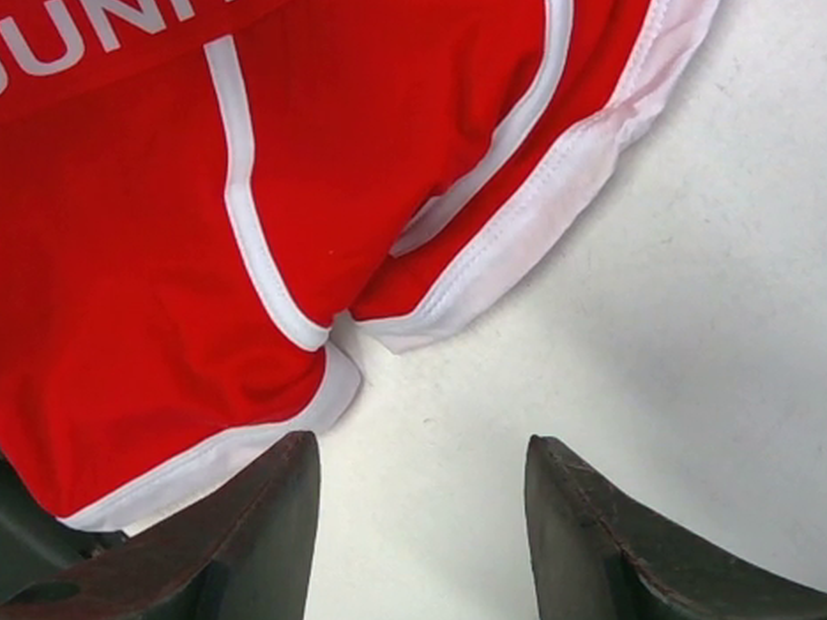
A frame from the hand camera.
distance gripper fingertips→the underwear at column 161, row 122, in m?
0.156 m
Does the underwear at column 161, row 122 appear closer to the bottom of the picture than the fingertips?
no
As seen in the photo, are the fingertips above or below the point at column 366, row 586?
above
